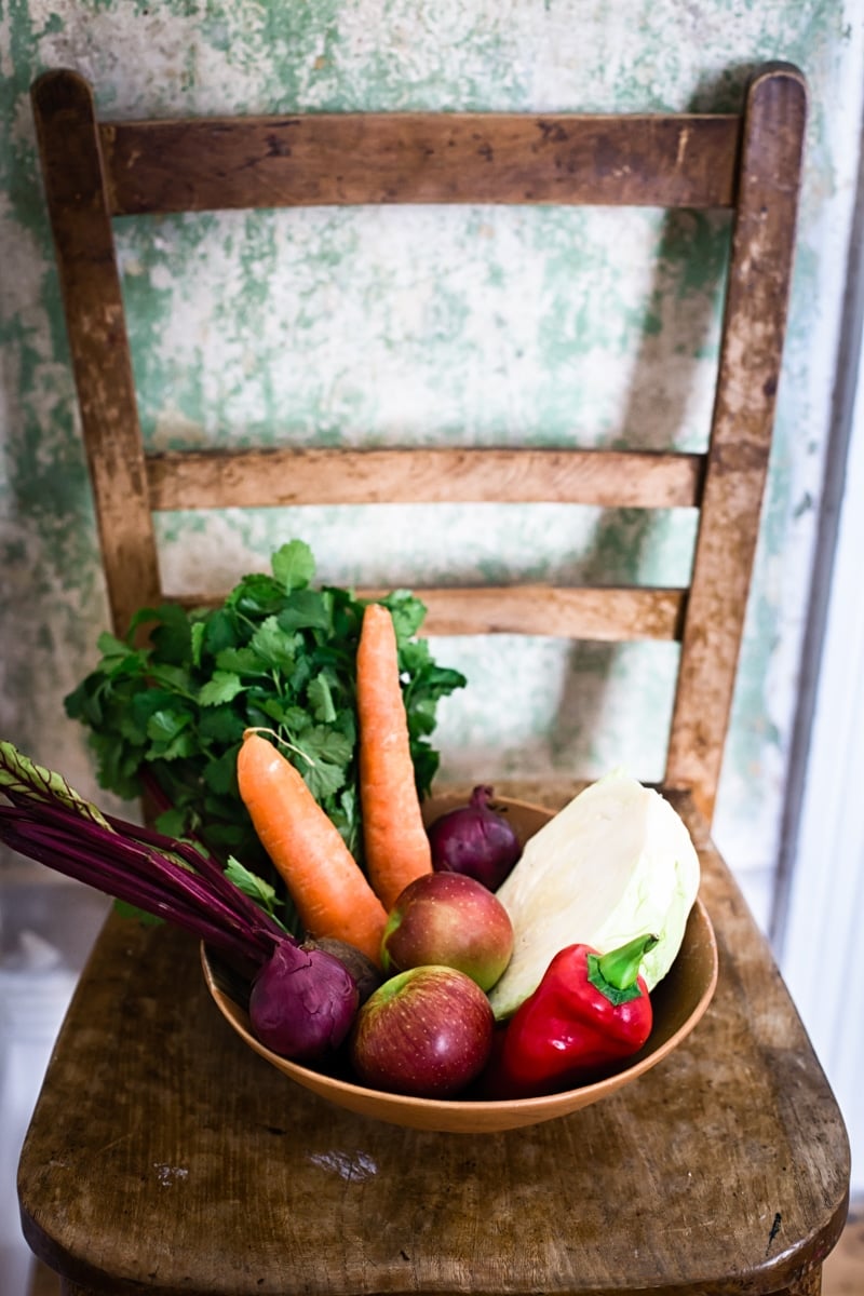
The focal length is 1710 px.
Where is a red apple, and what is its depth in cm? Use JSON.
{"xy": [422, 1033], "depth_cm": 86.5}
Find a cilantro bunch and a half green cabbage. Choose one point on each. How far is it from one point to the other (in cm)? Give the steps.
Cilantro bunch: pixel (252, 687), depth ≈ 103.4 cm
Half green cabbage: pixel (598, 886), depth ≈ 94.2 cm
Gap across the image ≈ 22.8 cm
Depth gap = 103.4 - 94.2 = 9.2 cm
Total distance = √(gap across the image² + depth gap²) = √(22.8² + 9.2²) = 24.6 cm
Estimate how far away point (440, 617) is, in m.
1.21
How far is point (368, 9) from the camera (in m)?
1.12
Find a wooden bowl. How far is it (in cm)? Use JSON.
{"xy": [520, 1112], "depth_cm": 85.3}
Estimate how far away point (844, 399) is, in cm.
122.9
